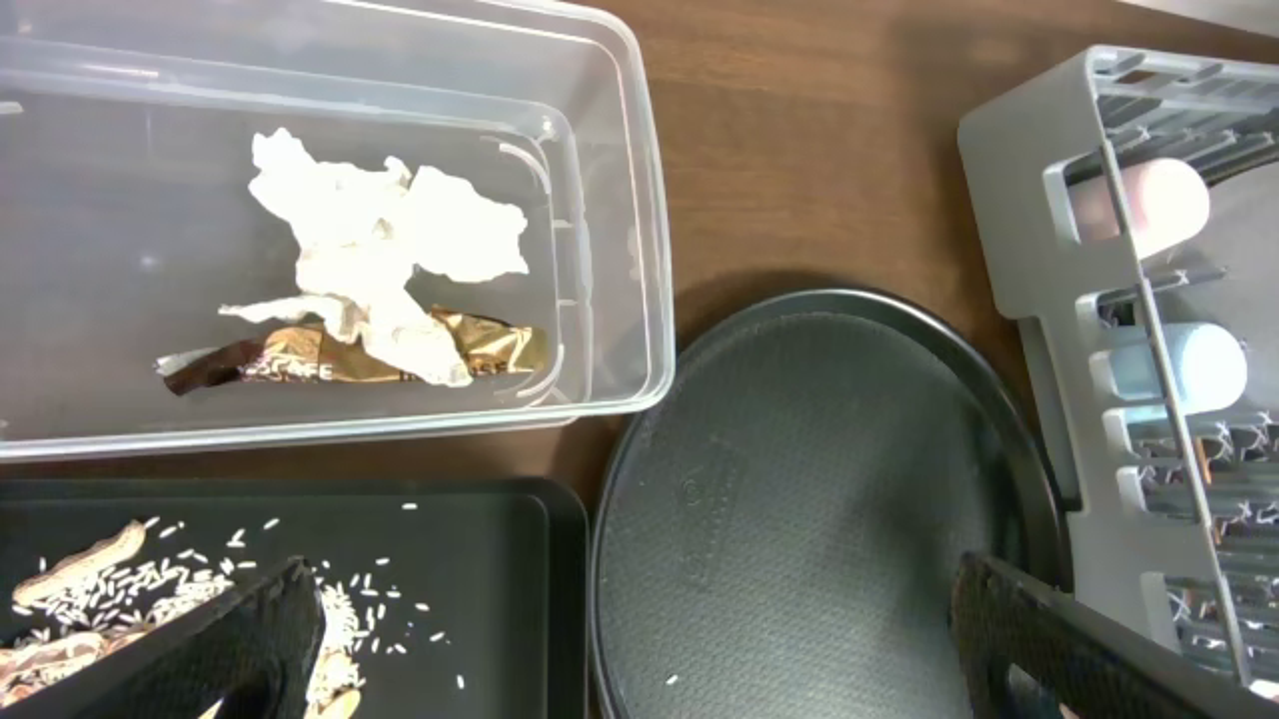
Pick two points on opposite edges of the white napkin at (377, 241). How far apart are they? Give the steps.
Physical span ≈ 9.5 cm
Opposite edges: (344, 342), (404, 164)
Apparent span = √((404 − 344)² + (342 − 164)²) = 188 px
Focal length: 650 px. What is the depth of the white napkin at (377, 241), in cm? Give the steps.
Depth = focal length × physical span ÷ apparent span = 650 × 9.5 ÷ 188 = 32.8 cm
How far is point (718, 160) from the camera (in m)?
0.44
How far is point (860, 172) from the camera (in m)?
0.48
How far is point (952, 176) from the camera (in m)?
0.52
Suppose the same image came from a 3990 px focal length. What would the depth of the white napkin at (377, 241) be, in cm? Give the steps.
Depth = focal length × physical span ÷ apparent span = 3990 × 9.5 ÷ 188 = 201.6 cm
